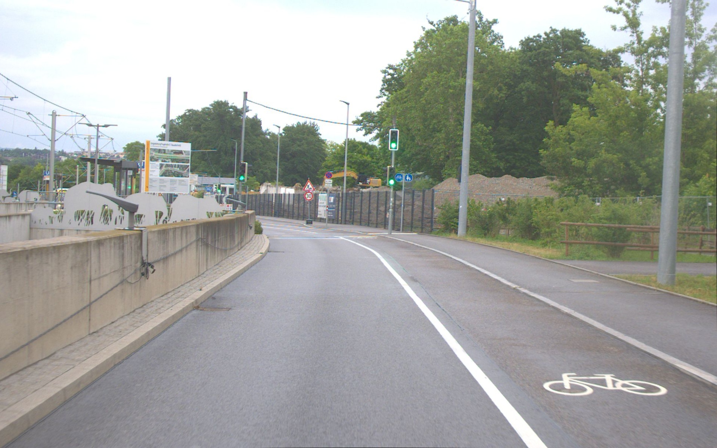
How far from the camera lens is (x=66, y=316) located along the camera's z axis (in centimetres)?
1144

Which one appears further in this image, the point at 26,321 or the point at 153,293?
the point at 153,293

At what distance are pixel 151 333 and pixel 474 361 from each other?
342cm

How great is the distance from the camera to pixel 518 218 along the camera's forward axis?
50.2 m

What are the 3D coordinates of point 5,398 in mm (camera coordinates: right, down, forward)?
(-2418, 1228, 8821)

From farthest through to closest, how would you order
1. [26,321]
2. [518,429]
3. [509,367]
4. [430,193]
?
1. [430,193]
2. [509,367]
3. [26,321]
4. [518,429]

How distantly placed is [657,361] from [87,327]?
552cm

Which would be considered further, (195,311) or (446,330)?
(195,311)

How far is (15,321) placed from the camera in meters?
9.68

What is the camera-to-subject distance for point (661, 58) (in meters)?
59.3

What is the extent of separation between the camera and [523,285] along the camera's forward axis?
74.1 ft

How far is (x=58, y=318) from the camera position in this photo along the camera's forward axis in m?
11.1

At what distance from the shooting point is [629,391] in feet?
34.2

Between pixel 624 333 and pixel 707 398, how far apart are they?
472 centimetres

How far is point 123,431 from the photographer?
8.35 m

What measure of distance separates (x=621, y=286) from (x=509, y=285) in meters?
1.97

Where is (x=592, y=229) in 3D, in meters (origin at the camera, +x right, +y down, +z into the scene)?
(6.49, 0.27, 35.07)

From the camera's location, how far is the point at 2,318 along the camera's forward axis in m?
9.36

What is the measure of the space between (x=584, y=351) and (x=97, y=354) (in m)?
5.04

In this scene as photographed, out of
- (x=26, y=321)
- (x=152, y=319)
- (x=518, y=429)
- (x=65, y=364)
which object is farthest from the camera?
(x=152, y=319)

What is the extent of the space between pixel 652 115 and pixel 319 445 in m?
52.4

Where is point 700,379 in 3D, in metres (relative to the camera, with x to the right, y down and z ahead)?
(2.98, 1.38, 11.06)

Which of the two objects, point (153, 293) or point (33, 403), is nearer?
point (33, 403)
